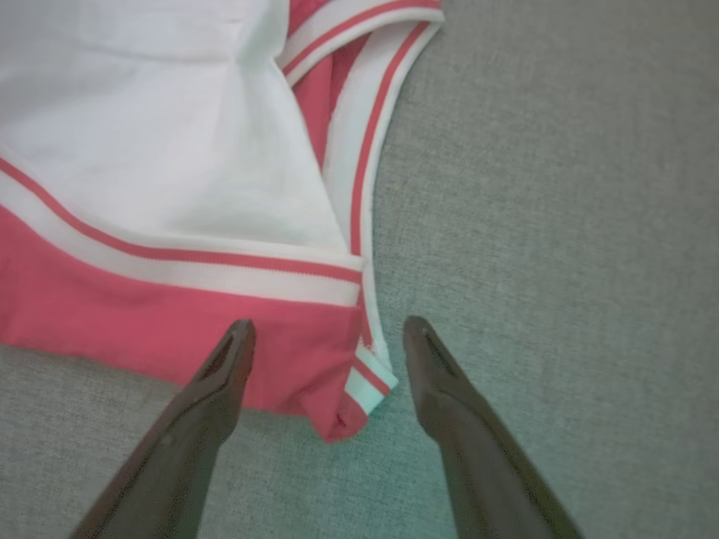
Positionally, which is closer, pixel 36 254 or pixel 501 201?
pixel 36 254

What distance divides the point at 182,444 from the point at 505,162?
150 millimetres

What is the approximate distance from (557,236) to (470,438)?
0.365ft

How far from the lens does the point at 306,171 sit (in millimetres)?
123

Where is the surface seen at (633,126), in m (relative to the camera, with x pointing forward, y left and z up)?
(0.172, -0.118, 0.061)

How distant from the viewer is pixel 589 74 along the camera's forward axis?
0.174 meters

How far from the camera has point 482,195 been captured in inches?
5.99

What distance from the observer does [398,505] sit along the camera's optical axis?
12.8 centimetres

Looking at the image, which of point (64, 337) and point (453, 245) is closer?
point (64, 337)

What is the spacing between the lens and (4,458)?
0.369ft

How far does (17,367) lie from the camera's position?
11.7 centimetres

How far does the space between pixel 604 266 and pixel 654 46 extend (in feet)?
0.378

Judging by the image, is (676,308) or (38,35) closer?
(38,35)

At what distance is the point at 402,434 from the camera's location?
5.17 inches

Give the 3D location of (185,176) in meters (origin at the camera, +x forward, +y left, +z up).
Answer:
(0.118, 0.057, 0.030)

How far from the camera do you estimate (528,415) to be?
0.139m

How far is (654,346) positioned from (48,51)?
0.249m

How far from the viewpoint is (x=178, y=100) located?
5.14 inches

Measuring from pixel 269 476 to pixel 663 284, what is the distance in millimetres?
172

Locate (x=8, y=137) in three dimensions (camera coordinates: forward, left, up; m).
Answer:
(0.115, 0.120, 0.046)

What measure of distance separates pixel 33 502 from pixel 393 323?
147mm
